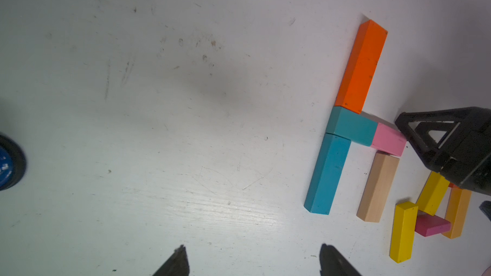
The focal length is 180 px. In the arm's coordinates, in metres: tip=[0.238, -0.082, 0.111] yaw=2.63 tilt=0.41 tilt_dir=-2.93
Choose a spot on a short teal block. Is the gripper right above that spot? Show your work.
Short teal block: pixel (335, 144)
Spot straight below the gripper: (227, 183)
Gap right in the picture ≈ 0.122 m
Gap up in the picture ≈ 0.034 m
Picture right, in the arm's axes = (cos(yaw), sin(yaw)) = (cos(2.63), sin(2.63)) = (-0.872, 0.490)
Picture up, in the arm's axes = (-sin(yaw), cos(yaw)) = (-0.490, -0.872)
Move = gap right × picture right + gap up × picture up = 0.122 × (-0.872, 0.490) + 0.034 × (-0.490, -0.872) = (-0.123, 0.030) m
New position = tip + move = (0.238, -0.082) + (-0.123, 0.030) = (0.115, -0.052) m
Distance to move = √((-0.123)² + 0.030²) = 0.127 m
Lined up (within 0.02 m)? 0.127 ≥ 0.02, so no
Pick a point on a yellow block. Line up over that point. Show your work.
Yellow block: pixel (405, 213)
Spot straight below the gripper: (227, 183)
Gap right in the picture ≈ 0.262 m
Gap up in the picture ≈ -0.072 m
Picture right, in the arm's axes = (cos(yaw), sin(yaw)) = (cos(2.63), sin(2.63)) = (-0.872, 0.490)
Picture up, in the arm's axes = (-sin(yaw), cos(yaw)) = (-0.490, -0.872)
Move = gap right × picture right + gap up × picture up = 0.262 × (-0.872, 0.490) + (-0.072) × (-0.490, -0.872) = (-0.193, 0.191) m
New position = tip + move = (0.238, -0.082) + (-0.193, 0.191) = (0.045, 0.109) m
Distance to move = √((-0.193)² + 0.191²) = 0.272 m
Already lined up (within 0.02 m)? 0.272 ≥ 0.02, so no
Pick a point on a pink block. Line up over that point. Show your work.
Pink block: pixel (389, 141)
Spot straight below the gripper: (227, 183)
Gap right in the picture ≈ 0.208 m
Gap up in the picture ≈ 0.033 m
Picture right, in the arm's axes = (cos(yaw), sin(yaw)) = (cos(2.63), sin(2.63)) = (-0.872, 0.490)
Picture up, in the arm's axes = (-sin(yaw), cos(yaw)) = (-0.490, -0.872)
Move = gap right × picture right + gap up × picture up = 0.208 × (-0.872, 0.490) + 0.033 × (-0.490, -0.872) = (-0.198, 0.073) m
New position = tip + move = (0.238, -0.082) + (-0.198, 0.073) = (0.040, -0.009) m
Distance to move = √((-0.198)² + 0.073²) = 0.211 m
Already lined up (within 0.02 m)? 0.211 ≥ 0.02, so no
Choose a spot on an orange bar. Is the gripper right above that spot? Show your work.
Orange bar: pixel (371, 35)
Spot straight below the gripper: (227, 183)
Gap right in the picture ≈ 0.159 m
Gap up in the picture ≈ 0.144 m
Picture right, in the arm's axes = (cos(yaw), sin(yaw)) = (cos(2.63), sin(2.63)) = (-0.872, 0.490)
Picture up, in the arm's axes = (-sin(yaw), cos(yaw)) = (-0.490, -0.872)
Move = gap right × picture right + gap up × picture up = 0.159 × (-0.872, 0.490) + 0.144 × (-0.490, -0.872) = (-0.209, -0.048) m
New position = tip + move = (0.238, -0.082) + (-0.209, -0.048) = (0.029, -0.130) m
Distance to move = √((-0.209)² + (-0.048)²) = 0.214 m
Lined up (within 0.02 m)? 0.214 ≥ 0.02, so no
